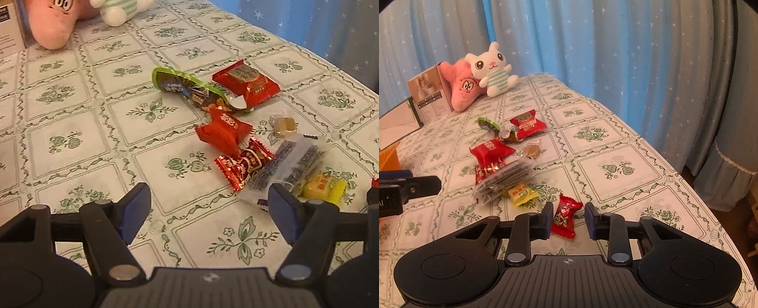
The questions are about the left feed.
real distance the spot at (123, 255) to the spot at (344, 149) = 10.5 inches
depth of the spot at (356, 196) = 9.1 inches
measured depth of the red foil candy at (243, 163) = 9.7 inches
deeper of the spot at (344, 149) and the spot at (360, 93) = the spot at (360, 93)
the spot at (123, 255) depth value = 2.8 inches
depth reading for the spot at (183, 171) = 10.3 inches
